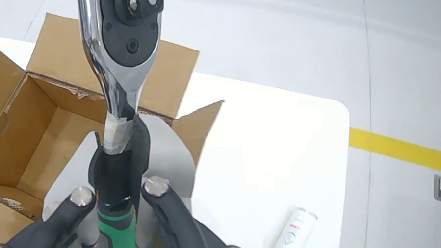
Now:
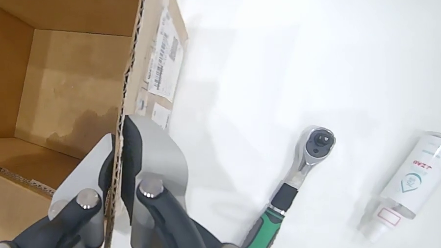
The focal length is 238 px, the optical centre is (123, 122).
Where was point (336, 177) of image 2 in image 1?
[252, 234]
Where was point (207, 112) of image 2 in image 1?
hidden
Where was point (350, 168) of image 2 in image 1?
[259, 228]
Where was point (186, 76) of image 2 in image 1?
hidden
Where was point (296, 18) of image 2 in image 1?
[224, 130]
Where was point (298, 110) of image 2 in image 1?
[227, 188]
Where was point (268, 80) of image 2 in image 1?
[208, 167]
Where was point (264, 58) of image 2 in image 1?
[206, 152]
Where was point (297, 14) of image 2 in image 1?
[224, 127]
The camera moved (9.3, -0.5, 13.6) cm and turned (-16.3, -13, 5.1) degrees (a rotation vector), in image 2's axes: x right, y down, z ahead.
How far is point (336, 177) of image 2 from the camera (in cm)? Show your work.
Same point in image 1: (252, 234)
Lens distortion: too large to triangulate
Depth by eye ≈ 28.1 cm
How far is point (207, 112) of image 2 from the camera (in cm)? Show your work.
Same point in image 1: hidden, so can't triangulate
Depth by eye ≈ 34.3 cm
